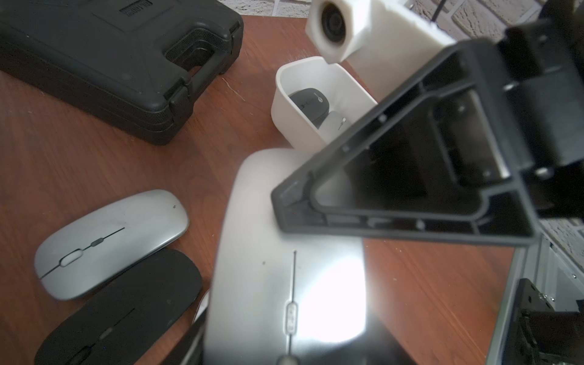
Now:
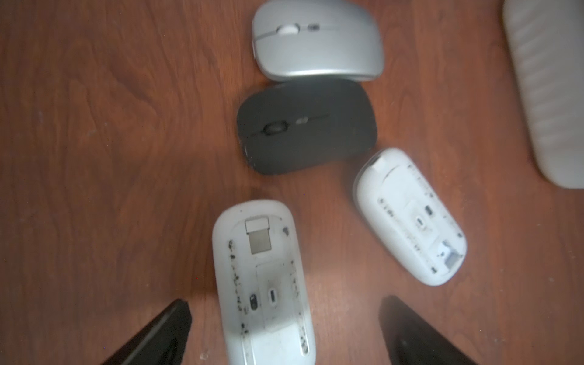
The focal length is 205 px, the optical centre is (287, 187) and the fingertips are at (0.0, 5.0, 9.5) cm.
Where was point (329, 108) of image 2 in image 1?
[135, 299]
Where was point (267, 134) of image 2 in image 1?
out of view
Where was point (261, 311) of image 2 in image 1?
out of view
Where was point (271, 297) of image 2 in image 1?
out of view
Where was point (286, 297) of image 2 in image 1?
out of view
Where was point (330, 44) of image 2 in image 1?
[120, 243]
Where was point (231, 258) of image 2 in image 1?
out of view
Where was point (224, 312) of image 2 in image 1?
out of view
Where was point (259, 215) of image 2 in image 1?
out of view
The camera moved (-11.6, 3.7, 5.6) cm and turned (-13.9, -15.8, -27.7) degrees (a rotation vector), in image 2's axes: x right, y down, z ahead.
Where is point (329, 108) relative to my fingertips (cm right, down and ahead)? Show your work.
In image 1: (135, 299)
Lens distortion: small
Corrected for the turn = (135, 299) rotated by (13.9, 15.8, 27.7) degrees = (197, 178)
Shift in x = 197 - 329 = -132 px
Pixels from centre = 197 - 287 = -90 px
Depth = (focal length * move right - pixels from centre * move ahead) / shift = (205 * (-11.6) - (-90) * 5.6) / (-132) = (-2378 - (-504)) / (-132) = -1874 / (-132) = 14.2 cm
Right of the camera ≈ 2.9 cm
Down from the camera ≈ -5.1 cm
From the fingertips = (right, down, depth) - fingertips = (2.9, -5.1, 14.2) - (0.0, 5.0, 9.5) = (2.9, -10.1, 4.7) cm
Between the fingers? no
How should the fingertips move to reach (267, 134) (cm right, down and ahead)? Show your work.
In image 1: out of view, so can't triangulate
Depth ≈ 13.4 cm
Right of the camera ≈ -1.4 cm
Down from the camera ≈ -3.2 cm
From the fingertips = (right, down, depth) - fingertips = (-1.4, -3.2, 13.4) - (0.0, 5.0, 9.5) = (-1.4, -8.2, 3.9) cm
Between the fingers? no
